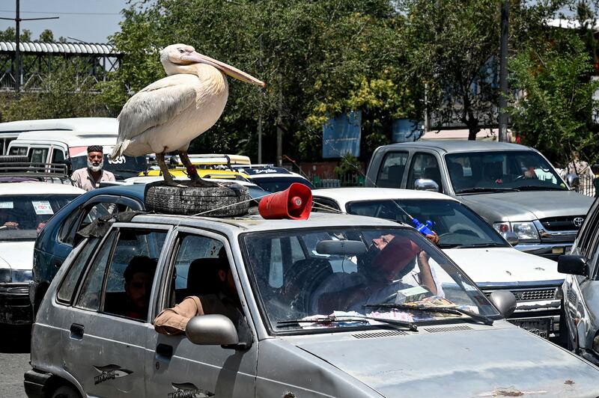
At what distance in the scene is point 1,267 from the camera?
1013cm

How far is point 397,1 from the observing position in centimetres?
2888

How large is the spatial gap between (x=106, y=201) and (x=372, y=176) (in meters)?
5.39

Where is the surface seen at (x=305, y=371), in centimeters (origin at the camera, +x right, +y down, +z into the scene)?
(3, 70, 397)

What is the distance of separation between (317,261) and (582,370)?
1389 millimetres

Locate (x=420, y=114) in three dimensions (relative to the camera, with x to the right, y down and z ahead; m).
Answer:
(4.03, -2.83, 32.56)

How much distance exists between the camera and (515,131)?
2566 centimetres

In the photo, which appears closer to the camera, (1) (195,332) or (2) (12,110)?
(1) (195,332)

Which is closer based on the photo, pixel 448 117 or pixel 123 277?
pixel 123 277

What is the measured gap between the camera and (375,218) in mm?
5250

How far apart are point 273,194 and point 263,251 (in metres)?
0.65

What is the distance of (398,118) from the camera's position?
3750cm

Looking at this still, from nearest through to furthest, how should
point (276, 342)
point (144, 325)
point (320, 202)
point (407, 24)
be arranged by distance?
point (276, 342), point (144, 325), point (320, 202), point (407, 24)

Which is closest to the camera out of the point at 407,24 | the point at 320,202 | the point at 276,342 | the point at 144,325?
the point at 276,342

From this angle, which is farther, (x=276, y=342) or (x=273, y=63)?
(x=273, y=63)

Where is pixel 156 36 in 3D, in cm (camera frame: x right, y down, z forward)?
(-499, -570, 3422)

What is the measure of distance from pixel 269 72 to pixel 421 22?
4.87 m

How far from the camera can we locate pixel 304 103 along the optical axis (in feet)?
104

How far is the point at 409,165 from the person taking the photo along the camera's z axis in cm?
1309

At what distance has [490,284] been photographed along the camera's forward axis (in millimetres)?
8180

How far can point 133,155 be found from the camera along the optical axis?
649 centimetres

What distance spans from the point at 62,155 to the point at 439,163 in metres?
9.49

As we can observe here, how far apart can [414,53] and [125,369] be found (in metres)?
24.8
